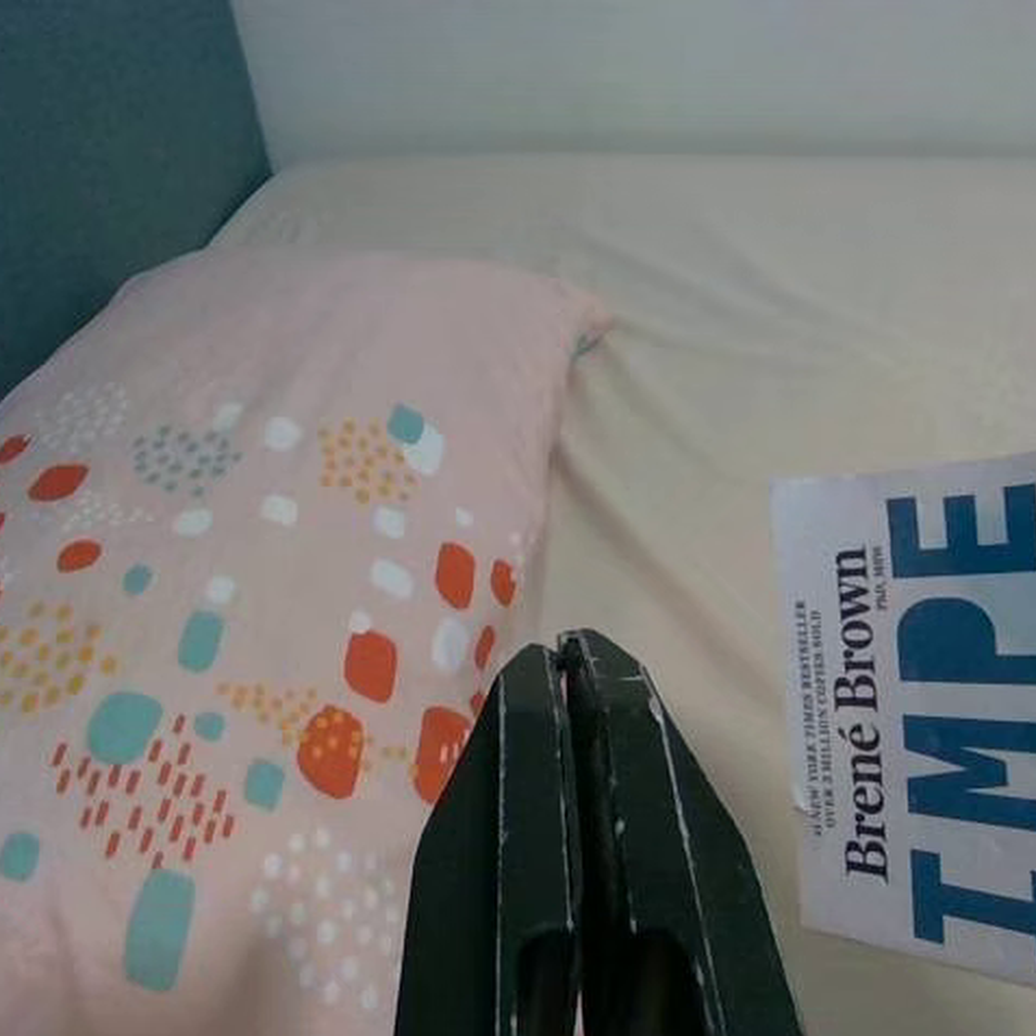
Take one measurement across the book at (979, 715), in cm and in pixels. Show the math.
Actual size: about 14.1 cm
Edge pixels: (979, 463), (979, 969)
Apparent size = 969 - 463 = 506 px
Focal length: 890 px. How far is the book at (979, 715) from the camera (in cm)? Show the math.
Depth = focal length * actual size / apparent size = 890 * 14.1 / 506 = 24.8 cm
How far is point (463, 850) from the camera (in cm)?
7.6
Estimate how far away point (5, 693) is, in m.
0.358
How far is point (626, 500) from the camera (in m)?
0.587
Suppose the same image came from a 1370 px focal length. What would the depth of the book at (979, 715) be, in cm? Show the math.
Depth = focal length * actual size / apparent size = 1370 * 14.1 / 506 = 38.2 cm
